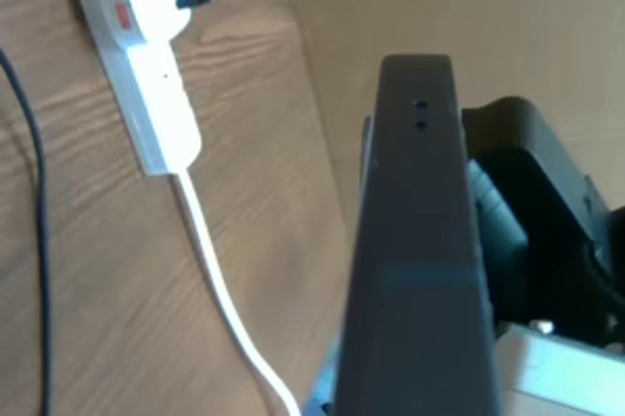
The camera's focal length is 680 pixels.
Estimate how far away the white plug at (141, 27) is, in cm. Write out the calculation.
Actual size: about 7.0 cm
Edge pixels: (96, 45), (190, 9)
Size in pixels = sqrt((190 - 96)^2 + (45 - 9)^2) = 101 px
Distance = focal length * actual size / size in pixels = 680 * 7.0 / 101 = 47.1 cm
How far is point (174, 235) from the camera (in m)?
0.558
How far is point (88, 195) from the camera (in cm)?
46.3
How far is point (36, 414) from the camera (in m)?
0.402
